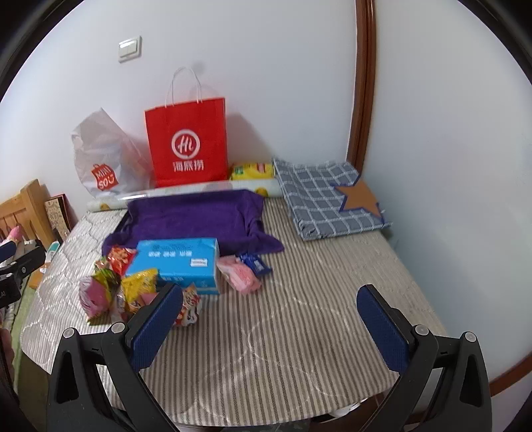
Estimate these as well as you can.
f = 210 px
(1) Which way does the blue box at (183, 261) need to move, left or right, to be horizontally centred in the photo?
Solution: right
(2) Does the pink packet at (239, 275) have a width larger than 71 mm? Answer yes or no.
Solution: no
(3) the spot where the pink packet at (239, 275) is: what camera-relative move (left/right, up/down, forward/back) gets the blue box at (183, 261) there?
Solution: right by 86 mm, then down by 20 mm, then forward by 12 mm
